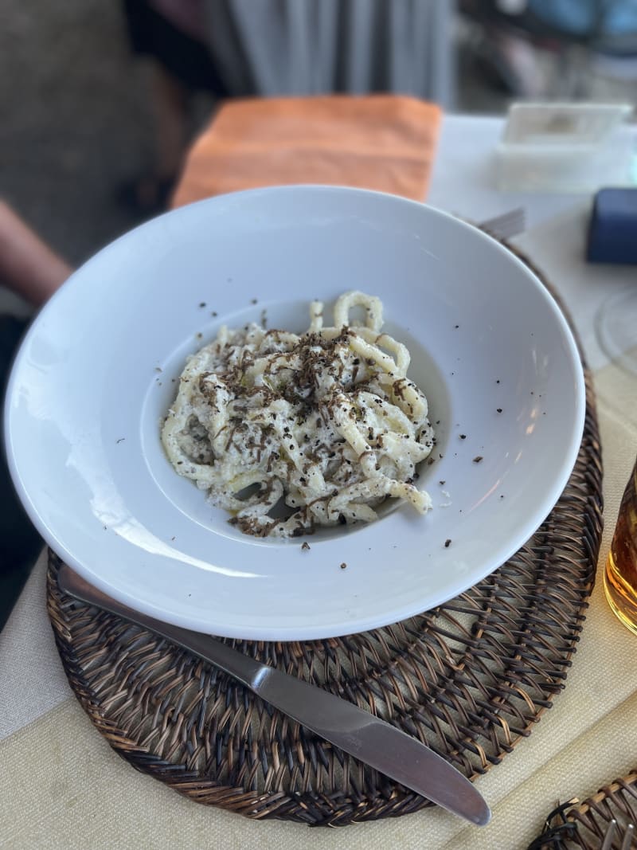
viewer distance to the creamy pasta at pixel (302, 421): 593 mm.
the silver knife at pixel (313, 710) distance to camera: 504 mm.
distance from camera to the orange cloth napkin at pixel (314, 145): 813 mm.
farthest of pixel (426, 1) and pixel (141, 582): Pixel (426, 1).
